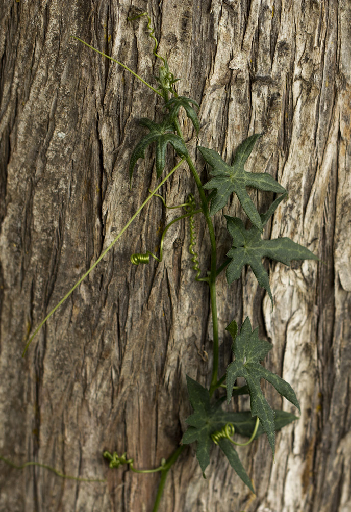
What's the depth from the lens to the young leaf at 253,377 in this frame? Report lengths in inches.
7.6 inches

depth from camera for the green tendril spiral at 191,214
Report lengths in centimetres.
20.2 centimetres

